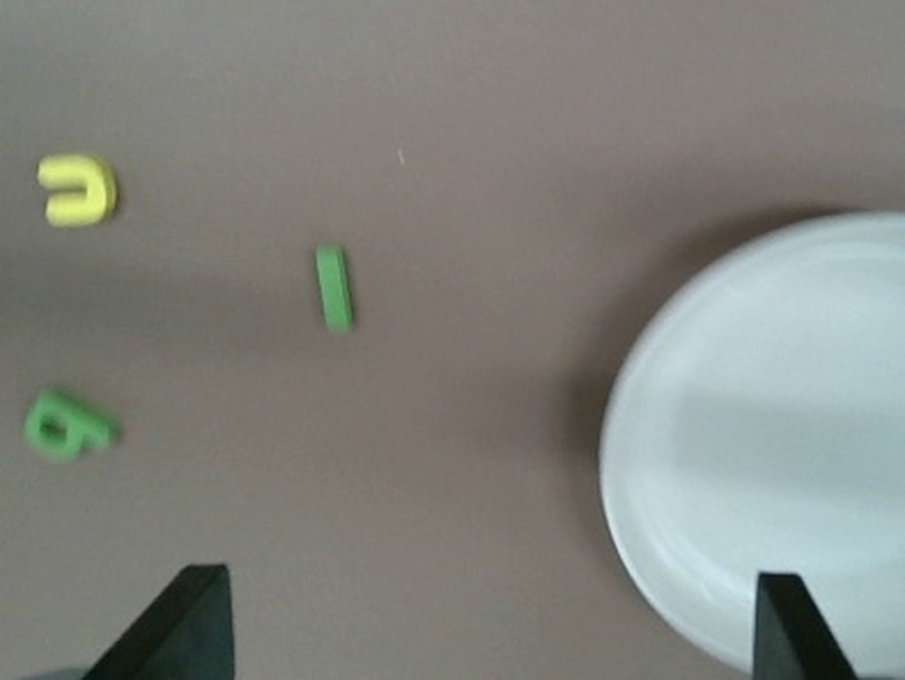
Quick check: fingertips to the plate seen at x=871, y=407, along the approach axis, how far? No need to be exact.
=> About 0.19 m
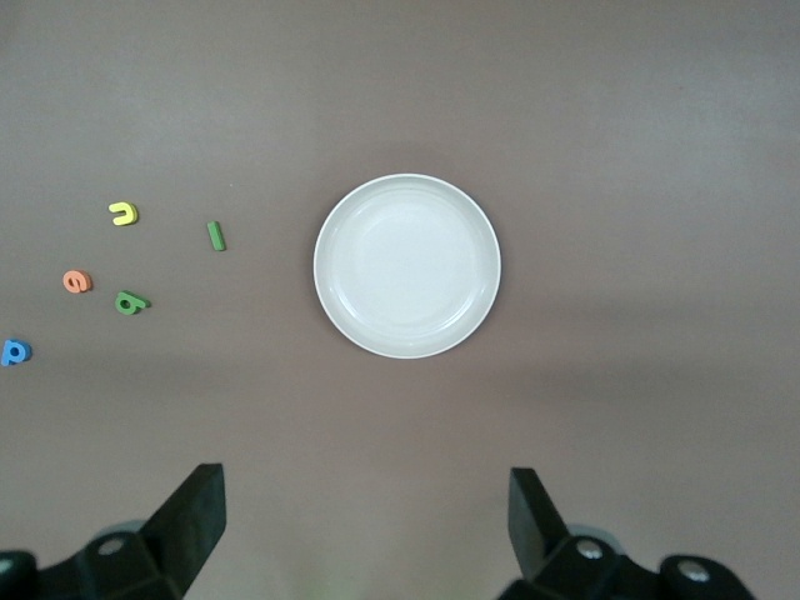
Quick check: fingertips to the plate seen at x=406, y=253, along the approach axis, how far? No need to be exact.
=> About 0.38 m
